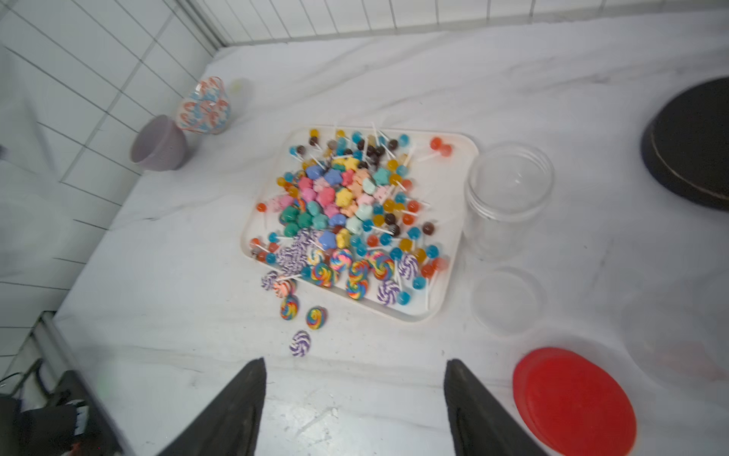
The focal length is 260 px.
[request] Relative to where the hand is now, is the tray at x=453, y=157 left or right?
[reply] right
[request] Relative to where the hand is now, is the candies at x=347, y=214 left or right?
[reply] left
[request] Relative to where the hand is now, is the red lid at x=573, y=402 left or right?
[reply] right
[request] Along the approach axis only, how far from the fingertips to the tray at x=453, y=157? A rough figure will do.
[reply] 10 inches
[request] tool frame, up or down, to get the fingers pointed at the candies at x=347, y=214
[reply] down
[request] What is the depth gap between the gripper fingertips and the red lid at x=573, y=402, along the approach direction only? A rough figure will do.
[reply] 2 inches
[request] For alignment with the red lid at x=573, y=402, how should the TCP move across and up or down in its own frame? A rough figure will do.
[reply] right 6 inches, down 4 inches
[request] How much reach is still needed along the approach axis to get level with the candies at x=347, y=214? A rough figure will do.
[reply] 10 inches
